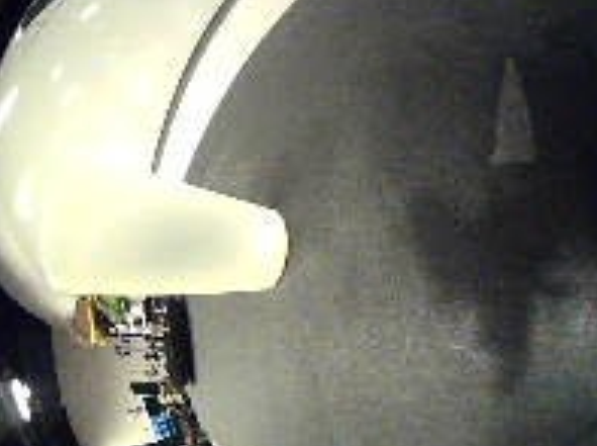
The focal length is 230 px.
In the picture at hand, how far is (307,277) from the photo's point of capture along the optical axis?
16.9 centimetres

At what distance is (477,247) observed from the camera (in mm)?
76

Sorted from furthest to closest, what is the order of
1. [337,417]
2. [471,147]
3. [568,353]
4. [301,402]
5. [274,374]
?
[274,374] → [301,402] → [337,417] → [471,147] → [568,353]

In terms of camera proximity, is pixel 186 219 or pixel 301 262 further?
pixel 301 262

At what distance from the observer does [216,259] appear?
6.13 inches

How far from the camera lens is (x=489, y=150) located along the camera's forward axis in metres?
0.076

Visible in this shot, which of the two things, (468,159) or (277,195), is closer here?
(468,159)

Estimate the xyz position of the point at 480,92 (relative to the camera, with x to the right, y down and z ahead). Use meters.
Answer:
(0.088, -0.071, 0.082)

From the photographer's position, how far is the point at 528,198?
6.0cm

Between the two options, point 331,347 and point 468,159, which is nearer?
point 468,159

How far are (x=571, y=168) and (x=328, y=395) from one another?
0.191 meters

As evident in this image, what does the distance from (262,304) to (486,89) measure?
0.243 meters

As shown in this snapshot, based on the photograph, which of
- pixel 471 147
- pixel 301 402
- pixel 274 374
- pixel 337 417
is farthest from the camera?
pixel 274 374

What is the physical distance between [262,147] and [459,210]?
9.90 inches

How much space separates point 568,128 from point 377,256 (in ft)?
0.381

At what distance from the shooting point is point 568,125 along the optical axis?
0.146 ft

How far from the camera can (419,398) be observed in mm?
84

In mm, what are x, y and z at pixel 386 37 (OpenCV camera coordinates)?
(60, -157, 148)

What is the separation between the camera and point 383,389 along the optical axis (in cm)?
10.2

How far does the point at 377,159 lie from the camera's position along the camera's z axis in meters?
0.132

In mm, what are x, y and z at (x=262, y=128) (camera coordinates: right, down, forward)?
(-54, -125, 305)

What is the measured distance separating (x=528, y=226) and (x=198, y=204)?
18.0 cm

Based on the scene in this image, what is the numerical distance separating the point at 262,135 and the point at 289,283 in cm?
20.2
